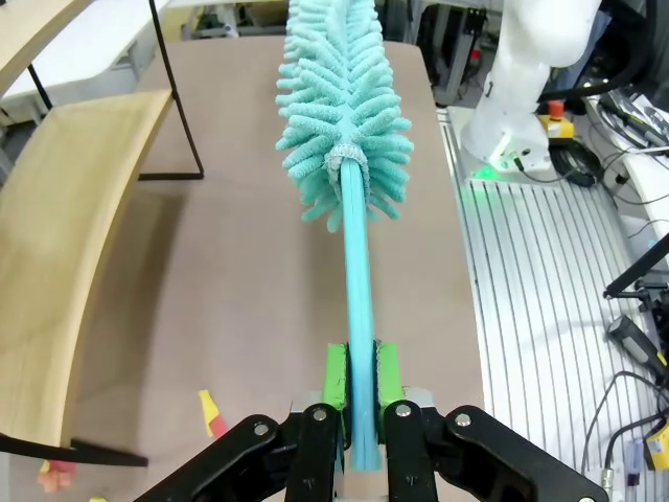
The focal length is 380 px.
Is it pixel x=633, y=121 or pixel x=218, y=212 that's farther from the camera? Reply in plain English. Pixel x=633, y=121 is further.
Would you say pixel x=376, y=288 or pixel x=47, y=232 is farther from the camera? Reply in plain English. Farther: pixel x=376, y=288
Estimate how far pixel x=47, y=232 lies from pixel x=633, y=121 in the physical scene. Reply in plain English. 1195 mm
